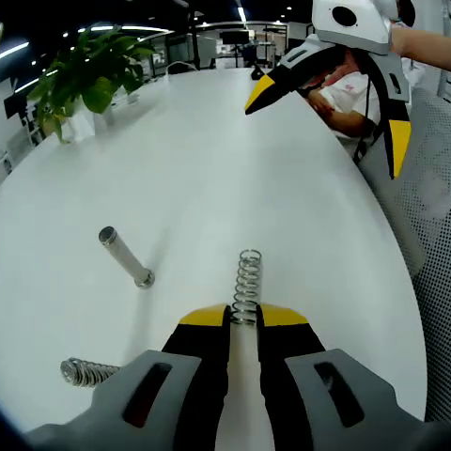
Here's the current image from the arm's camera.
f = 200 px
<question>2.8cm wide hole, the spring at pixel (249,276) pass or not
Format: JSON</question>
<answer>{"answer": true}</answer>
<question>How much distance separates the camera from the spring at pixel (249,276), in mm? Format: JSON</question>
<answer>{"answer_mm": 139}</answer>
